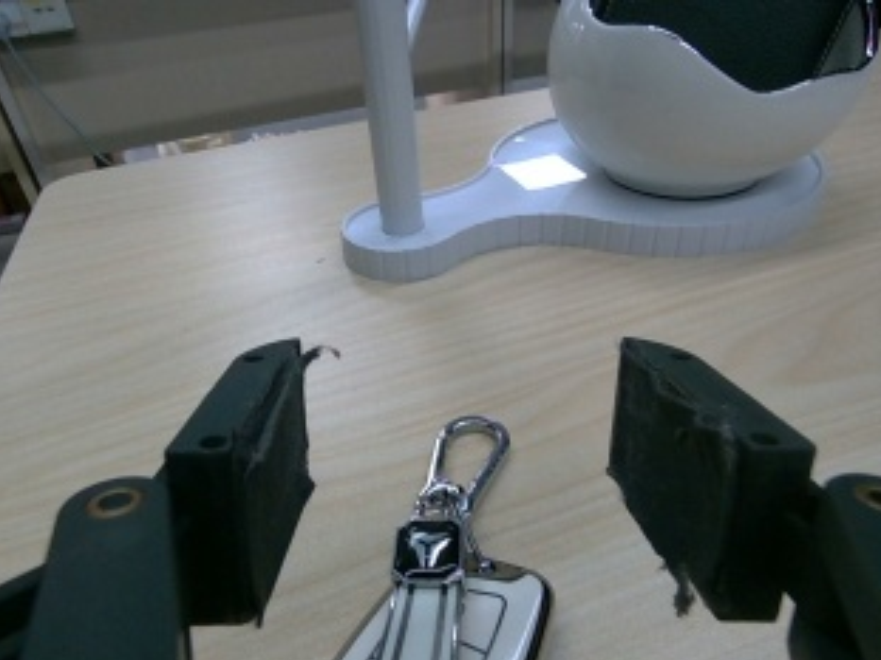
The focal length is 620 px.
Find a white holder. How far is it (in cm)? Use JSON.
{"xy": [584, 213], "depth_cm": 28.4}
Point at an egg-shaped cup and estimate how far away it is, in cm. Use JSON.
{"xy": [701, 97], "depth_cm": 23.9}
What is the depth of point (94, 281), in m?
0.30
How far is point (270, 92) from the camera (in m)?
1.48
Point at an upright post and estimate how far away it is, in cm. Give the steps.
Location: (389, 114)
Edges: (368, 118), (414, 116)
Size in the image = √((414 − 368)² + (118 − 116)²) = 46 px
Physical size ≈ 1.9 cm
Depth = focal length × physical size ÷ size in the image = 620 × 1.9 ÷ 46 = 25.6 cm
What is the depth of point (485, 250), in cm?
29.0
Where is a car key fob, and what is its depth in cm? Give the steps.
Location: (437, 601)
Edges: (396, 543), (547, 615)
Size in the image = √((547 − 396)² + (615 − 543)²) = 167 px
Physical size ≈ 3.6 cm
Depth = focal length × physical size ÷ size in the image = 620 × 3.6 ÷ 167 = 13.4 cm
